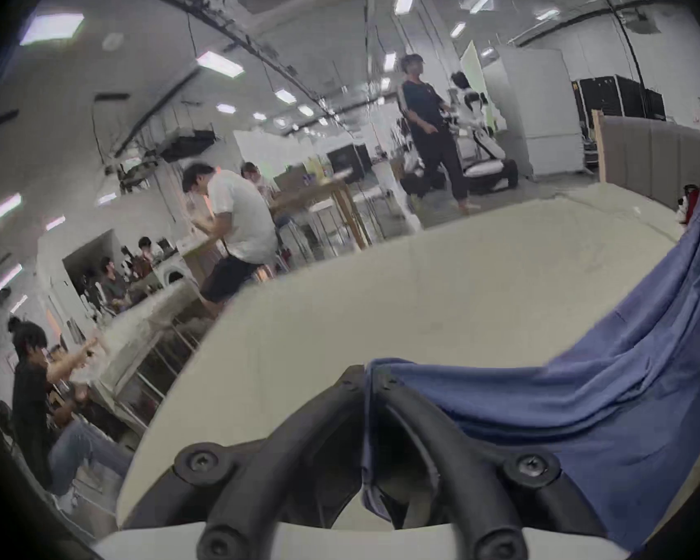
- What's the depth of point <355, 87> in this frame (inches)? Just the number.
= 231.1
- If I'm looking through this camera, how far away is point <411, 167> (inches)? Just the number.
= 128.0
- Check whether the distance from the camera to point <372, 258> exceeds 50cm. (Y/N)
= Y
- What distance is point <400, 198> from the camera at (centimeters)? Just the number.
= 350.0
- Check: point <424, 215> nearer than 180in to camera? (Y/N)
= Y
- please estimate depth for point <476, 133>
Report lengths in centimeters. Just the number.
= 213.3
